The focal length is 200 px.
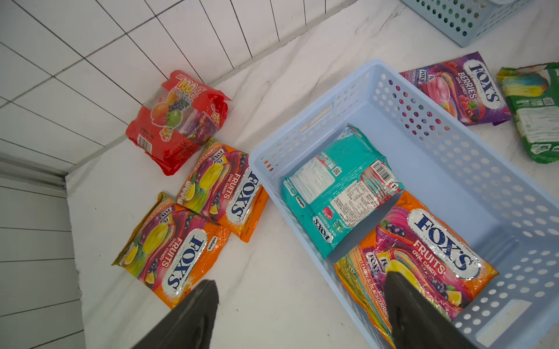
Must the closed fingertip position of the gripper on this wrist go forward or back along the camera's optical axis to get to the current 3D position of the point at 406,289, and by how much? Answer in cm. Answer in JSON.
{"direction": "back", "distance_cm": 2.4}

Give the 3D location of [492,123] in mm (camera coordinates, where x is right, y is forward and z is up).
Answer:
(341, 327, 81)

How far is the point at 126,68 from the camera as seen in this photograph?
360mm

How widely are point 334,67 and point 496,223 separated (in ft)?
1.183

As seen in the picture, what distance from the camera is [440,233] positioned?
24.8cm

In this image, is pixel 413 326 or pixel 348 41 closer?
pixel 413 326

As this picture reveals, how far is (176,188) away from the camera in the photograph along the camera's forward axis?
0.378 meters

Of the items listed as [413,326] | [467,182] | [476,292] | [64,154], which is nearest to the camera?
[413,326]

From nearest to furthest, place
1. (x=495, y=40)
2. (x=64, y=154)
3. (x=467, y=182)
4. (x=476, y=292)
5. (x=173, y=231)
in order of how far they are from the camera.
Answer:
1. (x=476, y=292)
2. (x=467, y=182)
3. (x=173, y=231)
4. (x=495, y=40)
5. (x=64, y=154)

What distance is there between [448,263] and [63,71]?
0.623m

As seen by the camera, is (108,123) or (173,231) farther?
(108,123)

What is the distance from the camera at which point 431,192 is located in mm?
309

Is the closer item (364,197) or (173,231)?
(364,197)

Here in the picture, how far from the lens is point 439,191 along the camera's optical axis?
12.14 inches

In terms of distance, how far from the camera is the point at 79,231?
382 millimetres

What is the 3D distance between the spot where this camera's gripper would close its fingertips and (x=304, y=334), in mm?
249

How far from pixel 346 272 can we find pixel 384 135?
0.736ft

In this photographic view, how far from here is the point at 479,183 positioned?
265 mm

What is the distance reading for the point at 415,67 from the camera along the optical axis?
1.243 feet

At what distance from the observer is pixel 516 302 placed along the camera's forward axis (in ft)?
0.794

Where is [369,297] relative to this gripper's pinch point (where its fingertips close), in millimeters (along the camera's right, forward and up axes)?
(102, 150, -92)

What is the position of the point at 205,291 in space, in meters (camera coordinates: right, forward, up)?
(-0.034, 0.081, -0.045)

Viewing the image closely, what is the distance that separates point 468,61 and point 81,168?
783 mm

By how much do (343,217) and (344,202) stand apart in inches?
0.82

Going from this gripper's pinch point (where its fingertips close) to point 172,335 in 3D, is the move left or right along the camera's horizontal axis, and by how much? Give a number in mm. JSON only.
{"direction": "left", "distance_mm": 37}

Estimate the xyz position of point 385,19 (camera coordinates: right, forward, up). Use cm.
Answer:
(20.9, 41.8, 31.1)

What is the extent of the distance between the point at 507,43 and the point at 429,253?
16.64 inches
